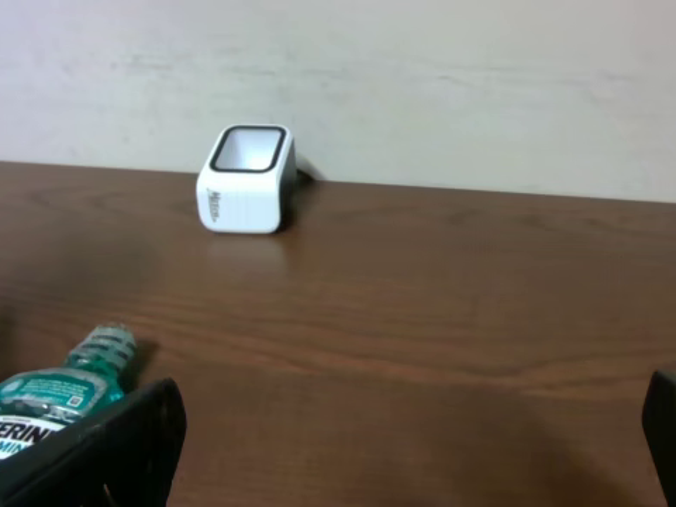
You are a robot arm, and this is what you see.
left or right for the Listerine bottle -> left
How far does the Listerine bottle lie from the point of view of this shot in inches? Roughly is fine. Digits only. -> 10
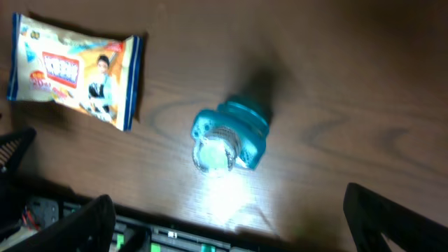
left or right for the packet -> left
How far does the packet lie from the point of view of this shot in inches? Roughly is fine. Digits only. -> 12
